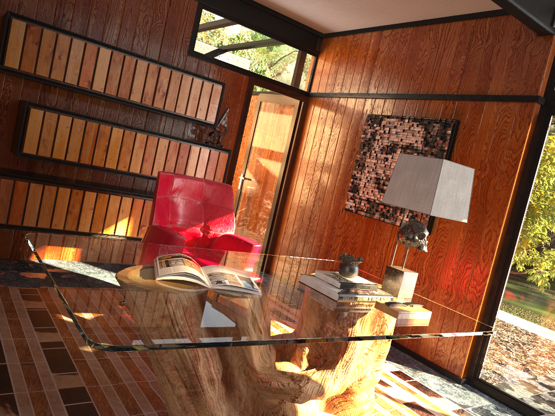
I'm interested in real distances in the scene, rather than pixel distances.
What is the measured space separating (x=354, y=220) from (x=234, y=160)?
4.26ft

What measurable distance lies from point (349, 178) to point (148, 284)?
9.54ft

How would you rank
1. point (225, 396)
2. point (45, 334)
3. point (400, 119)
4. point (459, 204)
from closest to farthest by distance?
point (225, 396) → point (459, 204) → point (45, 334) → point (400, 119)

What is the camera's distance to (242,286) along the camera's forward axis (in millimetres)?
1924

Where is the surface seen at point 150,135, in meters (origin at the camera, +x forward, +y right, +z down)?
(3.83, -1.01, -0.58)

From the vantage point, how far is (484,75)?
3.42 metres

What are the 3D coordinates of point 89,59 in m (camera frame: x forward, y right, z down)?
(3.44, -1.34, -1.07)

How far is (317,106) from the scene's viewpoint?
4.87 m

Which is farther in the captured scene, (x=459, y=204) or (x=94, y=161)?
(x=94, y=161)

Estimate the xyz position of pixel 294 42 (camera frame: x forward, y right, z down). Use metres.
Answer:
(4.75, 0.16, -1.64)

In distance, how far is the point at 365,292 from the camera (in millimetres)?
2251

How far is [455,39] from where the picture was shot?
12.0ft

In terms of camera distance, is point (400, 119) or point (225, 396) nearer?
point (225, 396)

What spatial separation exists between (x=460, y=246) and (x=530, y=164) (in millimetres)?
709

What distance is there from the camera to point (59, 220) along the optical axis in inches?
140

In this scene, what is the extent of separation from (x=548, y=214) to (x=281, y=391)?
209cm

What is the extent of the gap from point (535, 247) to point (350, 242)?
1.55 m

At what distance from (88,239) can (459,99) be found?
275 centimetres

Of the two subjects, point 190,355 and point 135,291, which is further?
point 190,355

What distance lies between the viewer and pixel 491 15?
3.42 m

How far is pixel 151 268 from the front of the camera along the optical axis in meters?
1.95

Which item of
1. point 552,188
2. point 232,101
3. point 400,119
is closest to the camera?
point 552,188

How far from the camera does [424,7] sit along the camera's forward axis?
12.0ft
